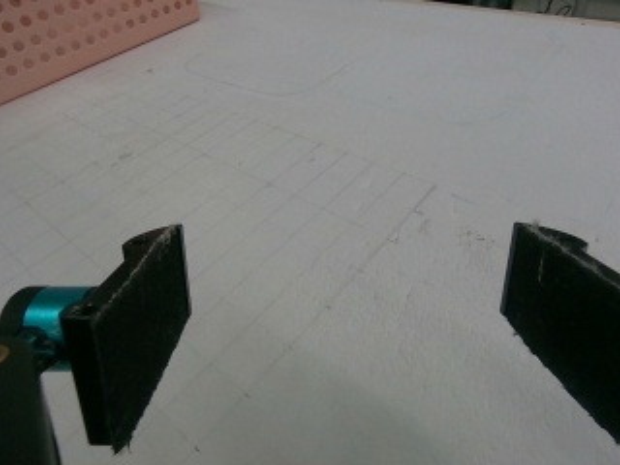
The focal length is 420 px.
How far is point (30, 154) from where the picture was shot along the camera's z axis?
11.58 inches

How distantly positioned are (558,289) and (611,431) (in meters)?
0.025

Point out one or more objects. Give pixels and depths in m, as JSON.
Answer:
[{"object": "basket", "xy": [35, 49], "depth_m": 0.364}]

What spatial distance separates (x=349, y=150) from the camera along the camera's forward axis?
0.838 feet

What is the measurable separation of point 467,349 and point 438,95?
7.75 inches

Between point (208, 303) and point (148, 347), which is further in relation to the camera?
point (208, 303)

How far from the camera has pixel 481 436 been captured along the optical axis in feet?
0.439

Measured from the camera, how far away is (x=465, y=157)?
23.9cm

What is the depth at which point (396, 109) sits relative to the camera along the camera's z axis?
0.936 feet

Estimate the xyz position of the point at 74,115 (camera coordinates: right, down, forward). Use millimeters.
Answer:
(-188, -94, 331)

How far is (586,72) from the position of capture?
0.297 meters

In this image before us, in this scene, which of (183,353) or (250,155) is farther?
(250,155)

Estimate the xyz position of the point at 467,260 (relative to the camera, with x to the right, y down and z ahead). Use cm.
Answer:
(6.9, 1.2, 18.5)

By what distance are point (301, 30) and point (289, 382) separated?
0.368 m

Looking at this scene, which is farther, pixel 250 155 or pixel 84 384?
pixel 250 155

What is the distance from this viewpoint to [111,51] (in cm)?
41.3

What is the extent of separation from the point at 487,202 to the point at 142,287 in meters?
0.181

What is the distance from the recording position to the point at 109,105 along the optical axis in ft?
1.108
